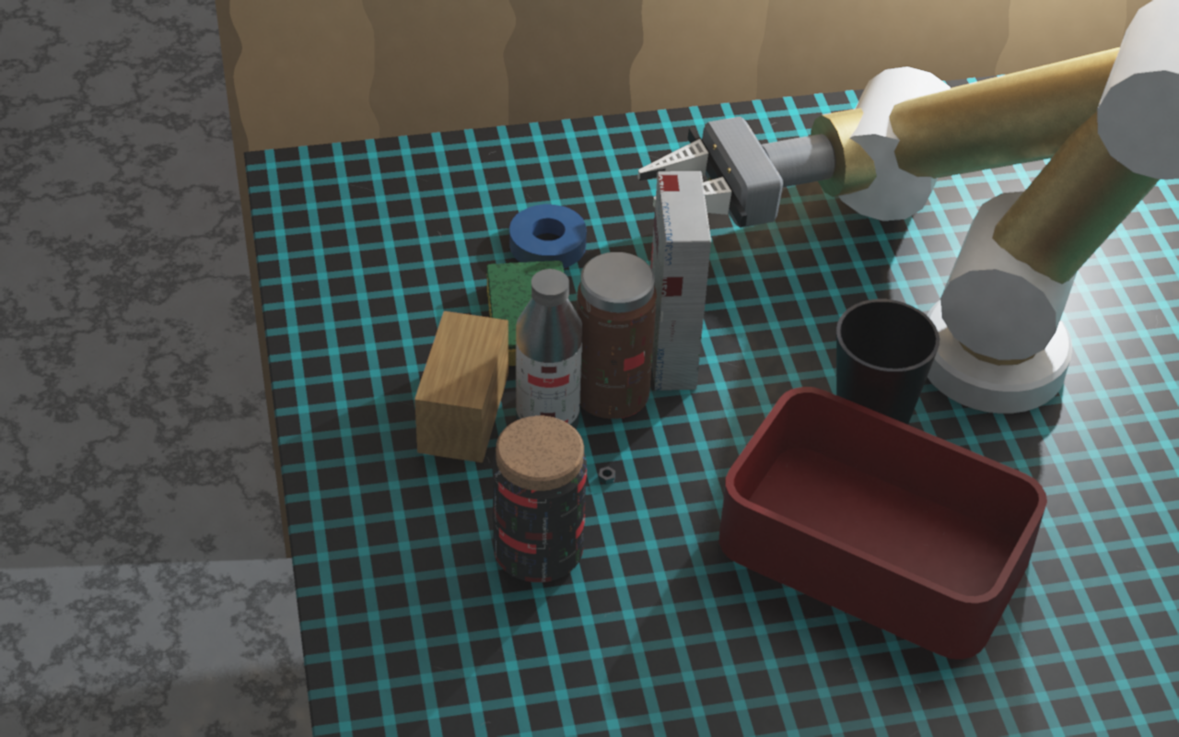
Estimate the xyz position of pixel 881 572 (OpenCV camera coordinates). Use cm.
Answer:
(22.1, 15.5, 151.1)

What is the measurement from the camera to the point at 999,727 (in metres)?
1.492

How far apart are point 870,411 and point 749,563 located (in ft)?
0.528

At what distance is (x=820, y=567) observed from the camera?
1545 millimetres

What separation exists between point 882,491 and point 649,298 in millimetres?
252

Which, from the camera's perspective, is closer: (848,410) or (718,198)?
(848,410)

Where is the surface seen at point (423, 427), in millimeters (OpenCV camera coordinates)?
(-137, 49, 1644)

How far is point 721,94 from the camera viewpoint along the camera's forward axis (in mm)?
2175

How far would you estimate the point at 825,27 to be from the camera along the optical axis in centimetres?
213.6

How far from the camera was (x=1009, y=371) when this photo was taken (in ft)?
5.595

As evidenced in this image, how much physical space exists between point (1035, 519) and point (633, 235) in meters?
0.506

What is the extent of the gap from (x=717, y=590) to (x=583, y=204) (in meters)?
0.473

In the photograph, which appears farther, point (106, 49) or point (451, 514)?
point (106, 49)

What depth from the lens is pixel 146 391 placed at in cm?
278.9

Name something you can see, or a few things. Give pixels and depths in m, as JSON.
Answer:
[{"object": "box", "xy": [679, 278], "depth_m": 1.632}, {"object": "jar", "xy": [539, 498], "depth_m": 1.497}]

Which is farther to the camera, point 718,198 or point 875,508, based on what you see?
point 718,198

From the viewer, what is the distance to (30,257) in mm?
2974

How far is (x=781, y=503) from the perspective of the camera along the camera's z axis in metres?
1.636
